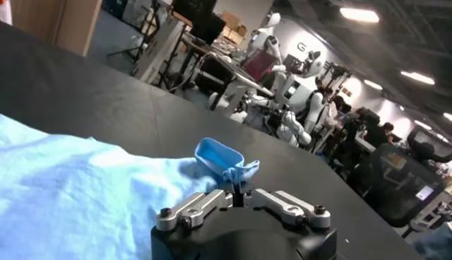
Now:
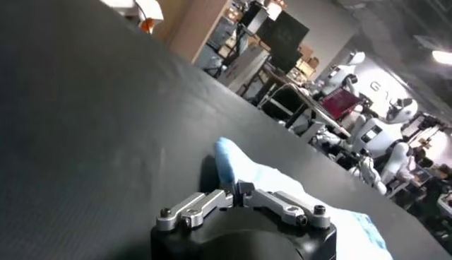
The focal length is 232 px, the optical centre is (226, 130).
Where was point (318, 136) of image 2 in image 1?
[246, 101]
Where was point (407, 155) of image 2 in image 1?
[322, 103]
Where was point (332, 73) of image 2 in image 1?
[254, 37]
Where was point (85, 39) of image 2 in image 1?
out of view
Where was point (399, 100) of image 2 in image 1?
[310, 54]
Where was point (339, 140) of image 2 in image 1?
[267, 101]
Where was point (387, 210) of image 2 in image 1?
[284, 155]
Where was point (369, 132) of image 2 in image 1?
[290, 88]
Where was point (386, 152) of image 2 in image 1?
[306, 104]
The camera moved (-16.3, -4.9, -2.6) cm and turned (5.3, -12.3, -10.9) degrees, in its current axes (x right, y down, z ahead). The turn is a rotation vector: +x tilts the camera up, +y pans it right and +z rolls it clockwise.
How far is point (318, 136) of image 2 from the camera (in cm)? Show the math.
In image 1: (246, 101)
Lens distortion: small
With the camera's turn undone = (246, 101) rotated by (-5.3, 12.3, 10.9) degrees = (301, 131)
Shift in x = 301 - 318 = -17 px
Pixels from centre = 301 - 226 = 75 px
Depth = (focal length × move right - pixels from centre × move ahead) / shift = (232 × (-16.3) - 75 × (-2.6)) / (-17) = (-3781.6 - (-195)) / (-17) = -3586.6 / (-17) = 211.0 cm
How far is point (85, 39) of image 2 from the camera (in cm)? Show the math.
In image 1: out of view, so can't triangulate
Depth ≈ 33.4 cm
